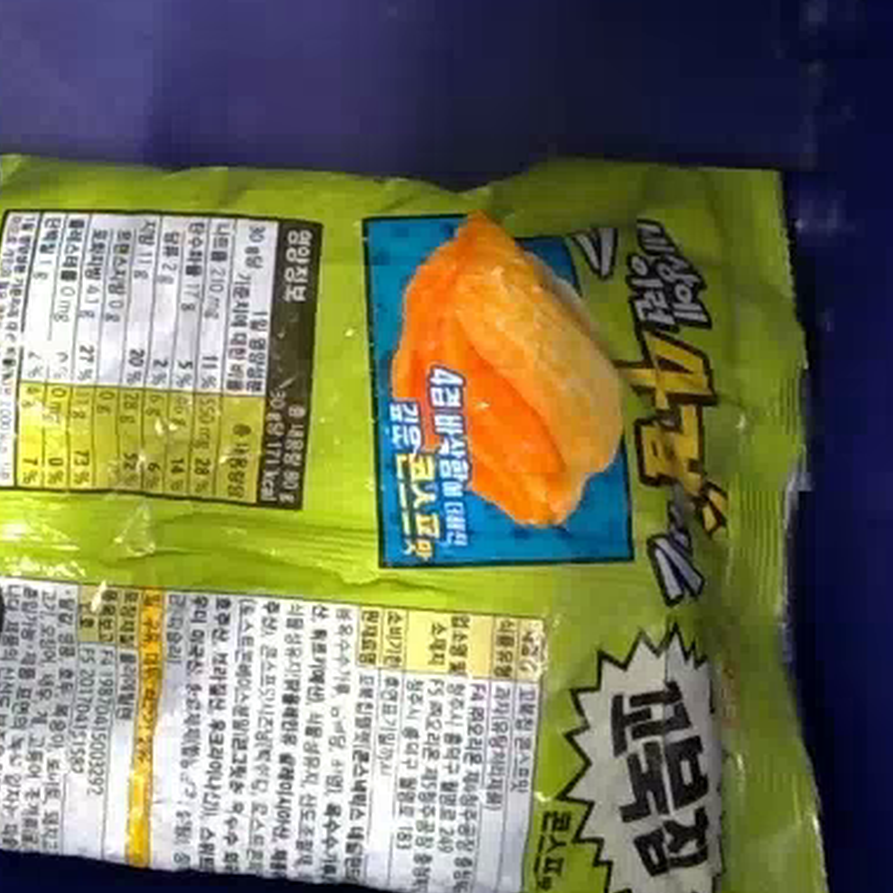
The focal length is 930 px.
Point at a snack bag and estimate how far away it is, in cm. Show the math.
Pixel: (341, 541)
Endpoints: (273, 875), (308, 173)
Span in the image = √((308 − 273)² + (875 − 173)²) = 703 px
Actual span ≈ 13.6 cm
Distance from the camera = focal length × actual span ÷ span in the image = 930 × 13.6 ÷ 703 = 18.0 cm
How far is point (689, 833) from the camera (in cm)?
17.5
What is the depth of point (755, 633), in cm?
18.9
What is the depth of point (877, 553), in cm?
18.7
